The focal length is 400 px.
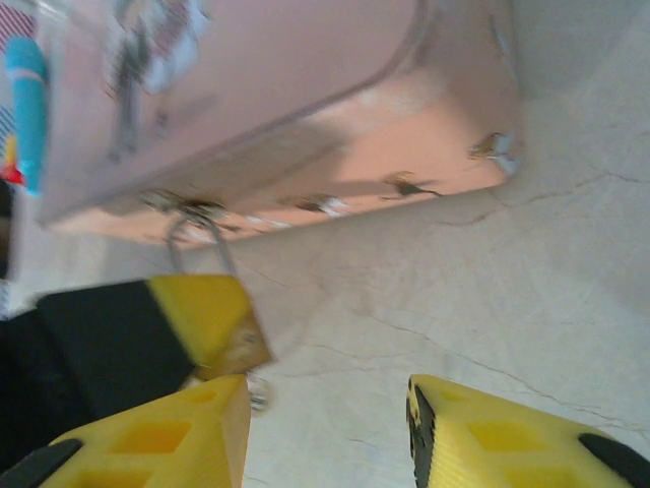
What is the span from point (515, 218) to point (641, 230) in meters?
0.040

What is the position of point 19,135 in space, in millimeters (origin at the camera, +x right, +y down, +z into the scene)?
(-379, -138, 498)

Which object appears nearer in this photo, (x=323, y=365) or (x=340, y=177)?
(x=340, y=177)

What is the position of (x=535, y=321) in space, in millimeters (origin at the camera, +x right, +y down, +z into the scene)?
(82, 29, 151)

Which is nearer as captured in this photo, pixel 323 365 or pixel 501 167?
pixel 501 167

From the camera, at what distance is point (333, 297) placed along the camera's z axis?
21.0 centimetres

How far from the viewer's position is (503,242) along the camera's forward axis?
161 mm

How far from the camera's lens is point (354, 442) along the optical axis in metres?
0.194

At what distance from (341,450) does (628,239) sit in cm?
15.4

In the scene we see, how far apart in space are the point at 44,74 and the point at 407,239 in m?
0.591

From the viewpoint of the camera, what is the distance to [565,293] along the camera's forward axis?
0.146 meters

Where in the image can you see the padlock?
(240,351)

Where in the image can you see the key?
(258, 392)

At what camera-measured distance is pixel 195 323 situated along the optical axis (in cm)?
13.5

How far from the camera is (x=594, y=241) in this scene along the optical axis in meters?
0.141

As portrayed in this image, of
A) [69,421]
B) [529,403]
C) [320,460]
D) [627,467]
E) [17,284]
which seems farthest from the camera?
[17,284]

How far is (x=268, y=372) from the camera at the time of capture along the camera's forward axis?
0.234 m

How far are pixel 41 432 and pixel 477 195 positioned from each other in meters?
0.176

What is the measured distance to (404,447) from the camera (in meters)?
0.178
